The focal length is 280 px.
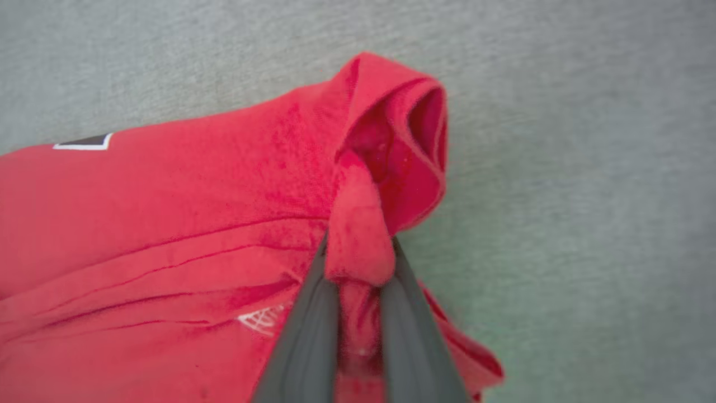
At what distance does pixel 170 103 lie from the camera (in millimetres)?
121

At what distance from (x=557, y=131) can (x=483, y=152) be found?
0.027 metres

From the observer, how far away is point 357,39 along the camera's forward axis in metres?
0.108

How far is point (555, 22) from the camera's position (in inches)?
3.85

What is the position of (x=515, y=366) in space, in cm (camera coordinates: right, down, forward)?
(5.9, 6.2, 9.8)

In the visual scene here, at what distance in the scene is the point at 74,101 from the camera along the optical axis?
0.131 meters

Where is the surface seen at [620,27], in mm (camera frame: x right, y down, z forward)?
(97, -63, 94)

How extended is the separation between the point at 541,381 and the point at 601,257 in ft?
0.164

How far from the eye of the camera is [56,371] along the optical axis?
0.123m

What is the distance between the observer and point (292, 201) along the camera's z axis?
0.106 meters

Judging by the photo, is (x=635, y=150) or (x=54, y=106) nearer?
(x=635, y=150)

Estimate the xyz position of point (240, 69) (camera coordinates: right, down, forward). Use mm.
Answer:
(-49, -55, 116)

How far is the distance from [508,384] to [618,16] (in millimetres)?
142

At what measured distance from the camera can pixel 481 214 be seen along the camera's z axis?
0.325 ft

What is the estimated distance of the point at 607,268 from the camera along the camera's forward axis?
92 millimetres

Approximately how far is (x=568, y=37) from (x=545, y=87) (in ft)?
0.069

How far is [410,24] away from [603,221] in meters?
0.101

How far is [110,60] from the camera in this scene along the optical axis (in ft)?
0.422

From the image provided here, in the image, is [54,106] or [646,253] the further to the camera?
[54,106]

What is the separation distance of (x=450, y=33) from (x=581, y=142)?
0.062 meters
